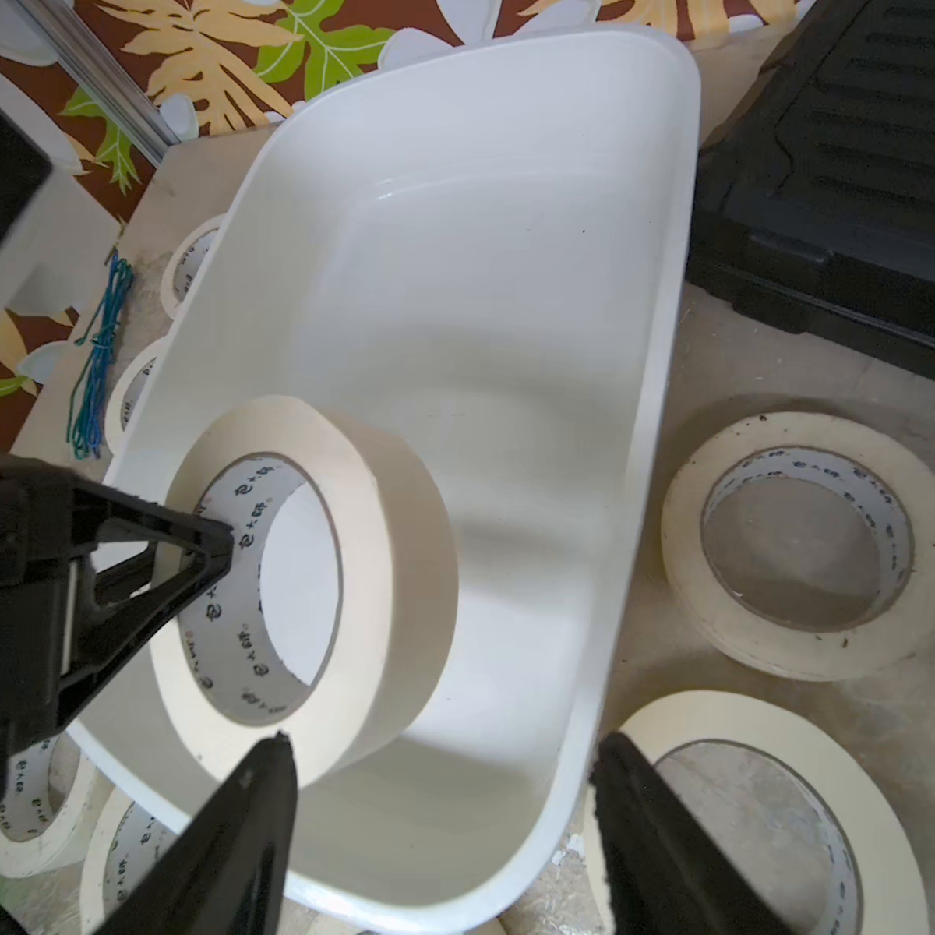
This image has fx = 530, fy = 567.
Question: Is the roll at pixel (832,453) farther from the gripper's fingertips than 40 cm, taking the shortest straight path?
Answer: No

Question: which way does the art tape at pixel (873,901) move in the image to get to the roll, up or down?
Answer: up

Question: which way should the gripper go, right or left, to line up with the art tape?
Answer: right

